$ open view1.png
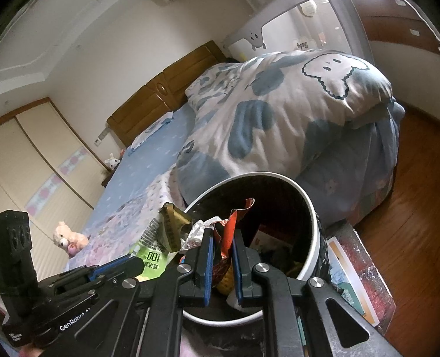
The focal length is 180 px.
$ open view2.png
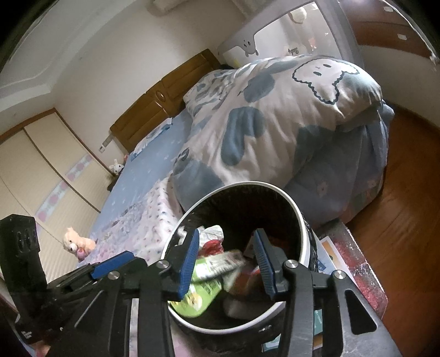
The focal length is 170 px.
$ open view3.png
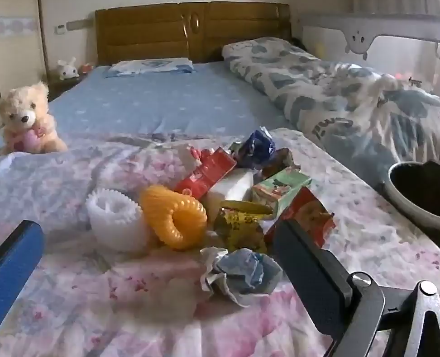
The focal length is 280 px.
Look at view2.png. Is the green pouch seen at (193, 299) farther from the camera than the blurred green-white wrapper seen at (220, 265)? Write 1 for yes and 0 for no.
0
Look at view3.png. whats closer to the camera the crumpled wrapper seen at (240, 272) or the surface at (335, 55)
The crumpled wrapper seen at (240, 272).
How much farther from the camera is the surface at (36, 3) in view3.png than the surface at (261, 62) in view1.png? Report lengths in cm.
114.5 cm.
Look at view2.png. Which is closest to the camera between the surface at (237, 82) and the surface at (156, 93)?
The surface at (237, 82).
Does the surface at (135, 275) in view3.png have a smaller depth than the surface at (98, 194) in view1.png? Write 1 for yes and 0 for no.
1
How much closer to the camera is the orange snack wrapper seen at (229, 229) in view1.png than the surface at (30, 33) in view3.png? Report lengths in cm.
169.8 cm.
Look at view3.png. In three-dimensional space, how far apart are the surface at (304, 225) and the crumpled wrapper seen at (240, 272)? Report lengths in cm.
Approx. 10.1 cm.
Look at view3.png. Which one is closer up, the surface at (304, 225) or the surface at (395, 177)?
The surface at (304, 225).
